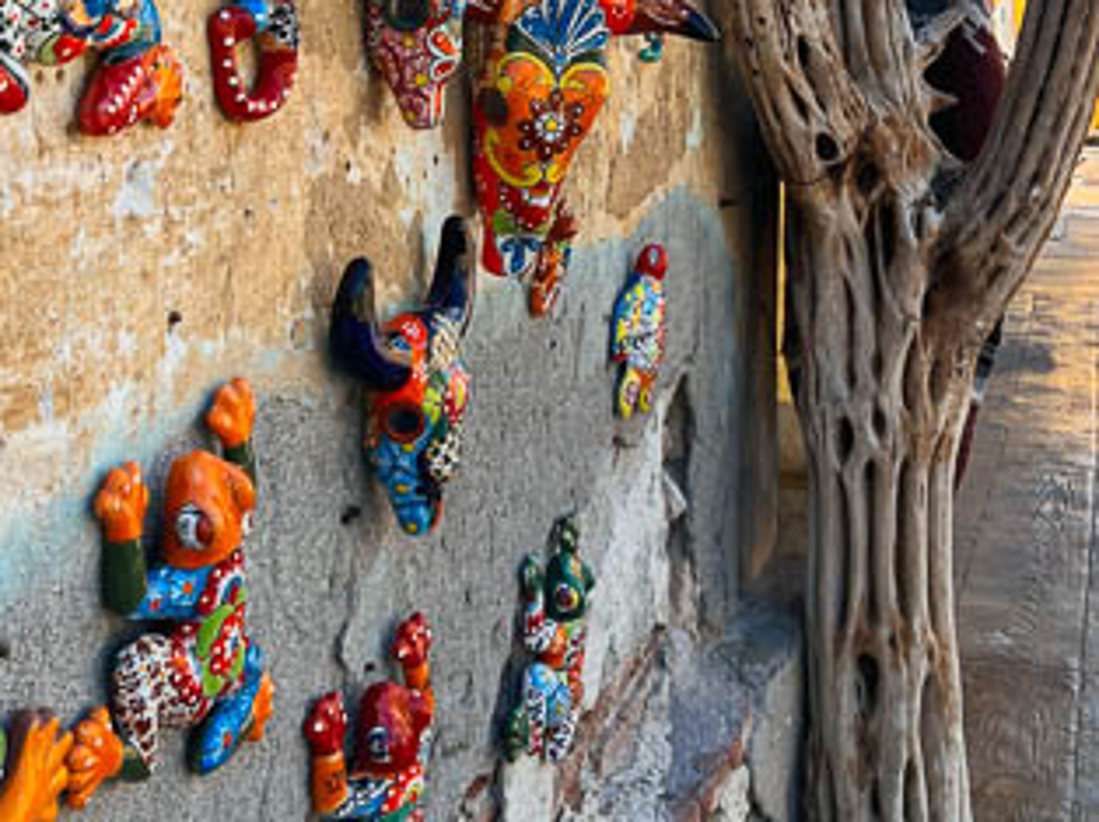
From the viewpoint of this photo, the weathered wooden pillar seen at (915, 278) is 308 cm away.
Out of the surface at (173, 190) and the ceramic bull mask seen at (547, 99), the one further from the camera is the ceramic bull mask seen at (547, 99).
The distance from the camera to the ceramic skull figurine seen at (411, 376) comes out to 189 cm.
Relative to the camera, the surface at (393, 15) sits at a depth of 189 cm.
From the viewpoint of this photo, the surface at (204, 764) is 169 cm away.
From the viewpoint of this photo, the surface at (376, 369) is 187 cm away.
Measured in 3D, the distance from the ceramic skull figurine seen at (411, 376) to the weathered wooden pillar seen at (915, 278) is 138 cm.
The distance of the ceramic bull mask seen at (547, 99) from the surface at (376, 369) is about 36 cm.
